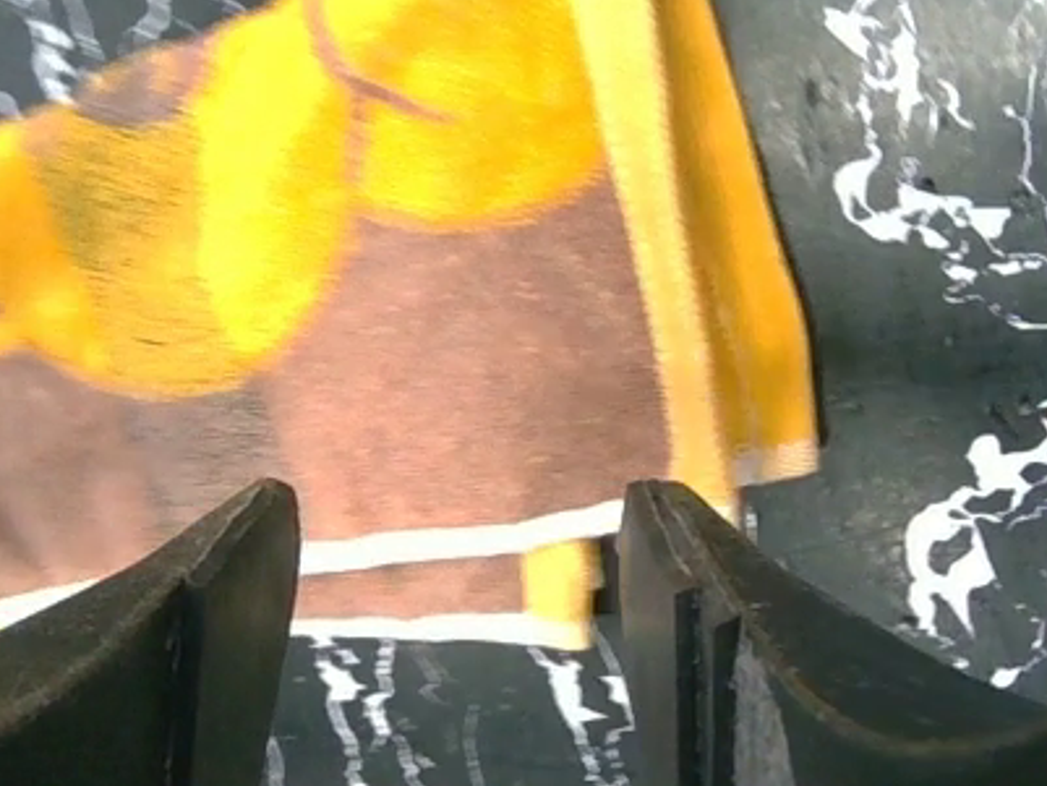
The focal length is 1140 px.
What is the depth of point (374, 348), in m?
0.24
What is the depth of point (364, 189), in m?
0.23
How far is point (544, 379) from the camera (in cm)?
22.6
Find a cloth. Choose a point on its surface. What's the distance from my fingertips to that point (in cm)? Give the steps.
Where the fingertips would meet: at (455, 503), depth ≈ 14.9 cm
Cloth: at (366, 257), depth ≈ 23.7 cm
Forward = object depth - fingertip depth = 23.7 - 14.9 = 8.8 cm
Right of the fingertips ≈ -2.3 cm
Down from the fingertips ≈ -4.1 cm
Total distance = sqrt(forward^2 + right^2 + down^2) = sqrt(8.8^2 + (-2.3)^2 + (-4.1)^2) = 10.0 cm
